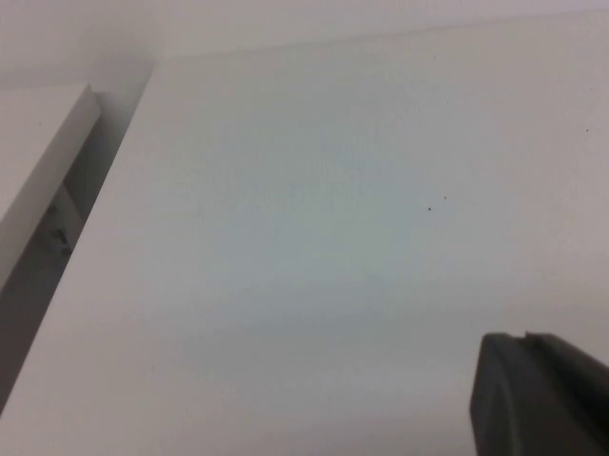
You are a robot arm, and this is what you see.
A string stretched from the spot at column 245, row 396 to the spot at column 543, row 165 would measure 9.3 inches.
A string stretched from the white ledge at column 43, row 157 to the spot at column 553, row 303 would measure 16.6 inches.
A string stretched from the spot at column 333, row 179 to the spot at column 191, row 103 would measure 7.8 inches.
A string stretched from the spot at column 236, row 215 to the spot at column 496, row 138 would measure 7.4 inches.
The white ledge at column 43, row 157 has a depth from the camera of 19.9 inches.
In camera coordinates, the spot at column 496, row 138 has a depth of 15.9 inches.
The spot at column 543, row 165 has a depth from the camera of 14.6 inches.
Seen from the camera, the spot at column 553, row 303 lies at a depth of 11.4 inches.
